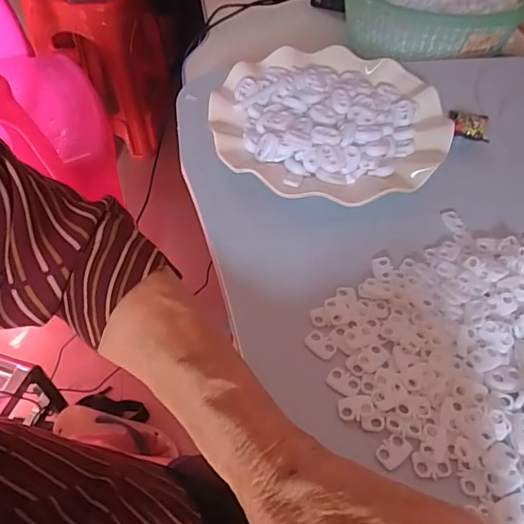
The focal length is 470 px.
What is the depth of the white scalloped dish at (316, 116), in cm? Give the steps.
Endpoints: (209, 108), (452, 140)
Physical span ≈ 18.8 cm
Span in the image = √((452 − 209)² + (140 − 108)²) = 245 px
Depth = focal length × physical span / span in the image = 470 × 18.8 / 245 = 36.1 cm
